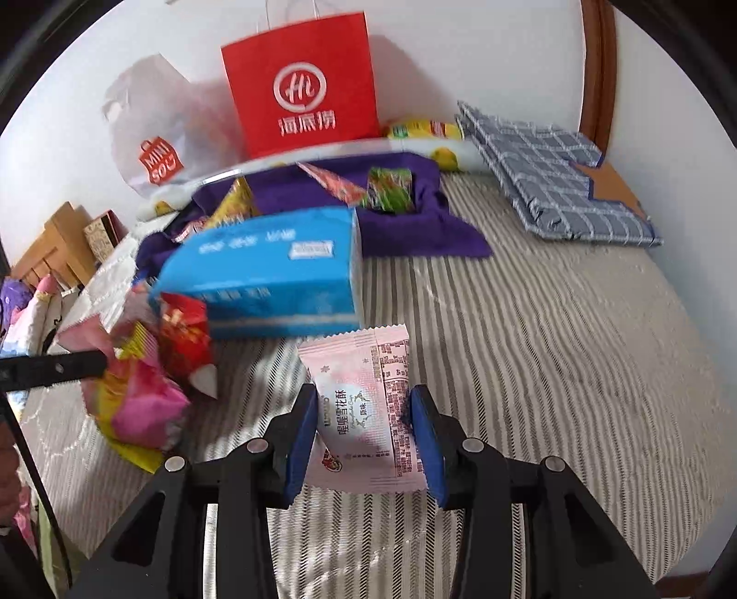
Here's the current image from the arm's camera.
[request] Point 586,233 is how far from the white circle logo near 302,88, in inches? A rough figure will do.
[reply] approx. 17 in
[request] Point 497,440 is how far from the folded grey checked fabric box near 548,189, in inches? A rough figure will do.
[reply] approx. 12 in
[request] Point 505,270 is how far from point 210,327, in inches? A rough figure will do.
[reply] approx. 10 in
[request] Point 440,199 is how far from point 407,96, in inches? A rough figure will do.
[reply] approx. 13 in
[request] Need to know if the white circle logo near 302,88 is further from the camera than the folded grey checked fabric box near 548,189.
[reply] yes
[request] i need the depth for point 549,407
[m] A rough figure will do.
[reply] approx. 0.14 m
